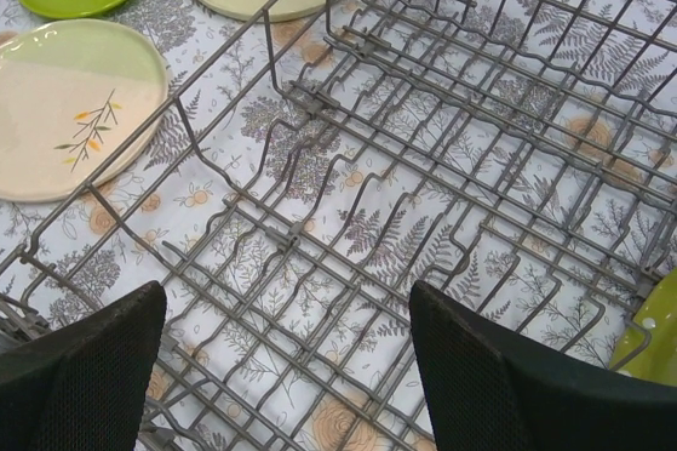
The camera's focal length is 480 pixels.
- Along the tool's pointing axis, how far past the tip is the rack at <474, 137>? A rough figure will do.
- 24 cm
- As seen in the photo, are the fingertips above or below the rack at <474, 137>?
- below
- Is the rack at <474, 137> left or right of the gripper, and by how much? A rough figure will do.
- 16 cm to the right
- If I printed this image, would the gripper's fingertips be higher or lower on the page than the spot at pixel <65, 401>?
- higher
